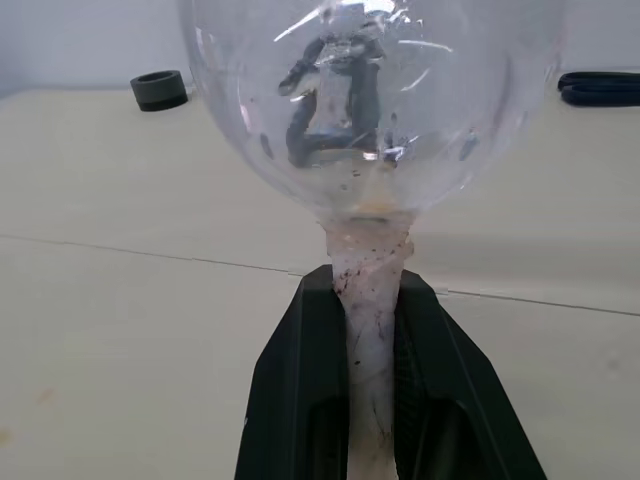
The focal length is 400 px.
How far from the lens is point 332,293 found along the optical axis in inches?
2.94

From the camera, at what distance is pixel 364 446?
0.231 feet

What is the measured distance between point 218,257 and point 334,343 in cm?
19.5

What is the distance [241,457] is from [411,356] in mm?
29

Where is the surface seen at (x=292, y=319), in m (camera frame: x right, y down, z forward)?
(-0.004, 0.014, 0.071)

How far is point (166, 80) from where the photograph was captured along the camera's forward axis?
517 millimetres

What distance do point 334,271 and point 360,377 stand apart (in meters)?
0.020

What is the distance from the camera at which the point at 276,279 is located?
225 millimetres

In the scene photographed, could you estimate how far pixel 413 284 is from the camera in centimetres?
7.9

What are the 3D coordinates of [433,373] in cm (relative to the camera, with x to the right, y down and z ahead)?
(1.8, 2.0, 6.1)

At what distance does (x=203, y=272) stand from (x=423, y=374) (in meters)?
0.196

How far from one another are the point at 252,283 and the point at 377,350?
6.31 inches

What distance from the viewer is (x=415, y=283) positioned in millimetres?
80

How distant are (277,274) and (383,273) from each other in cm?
16.0

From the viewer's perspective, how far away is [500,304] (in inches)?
7.56

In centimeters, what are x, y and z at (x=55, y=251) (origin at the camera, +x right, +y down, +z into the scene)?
(-18.2, 0.8, 27.8)

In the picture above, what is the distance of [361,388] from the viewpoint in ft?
0.233

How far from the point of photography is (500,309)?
0.190 m
